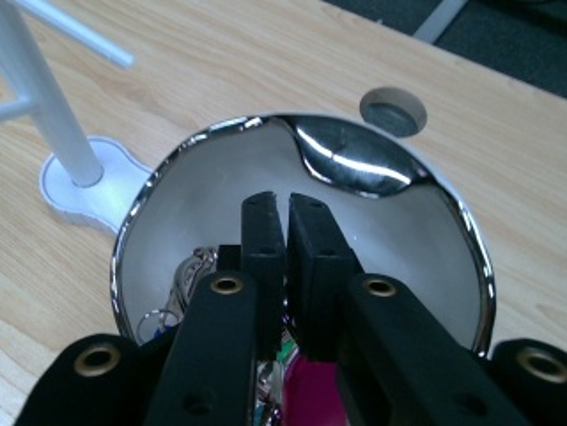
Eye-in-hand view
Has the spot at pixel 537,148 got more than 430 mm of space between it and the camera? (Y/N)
N
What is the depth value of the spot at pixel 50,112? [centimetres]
17.6 cm
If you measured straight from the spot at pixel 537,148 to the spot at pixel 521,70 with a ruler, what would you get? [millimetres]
1189 mm
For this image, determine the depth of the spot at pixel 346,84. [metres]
0.302 m
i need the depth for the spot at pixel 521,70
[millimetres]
1258 mm
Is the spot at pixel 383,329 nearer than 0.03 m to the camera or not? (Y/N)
N
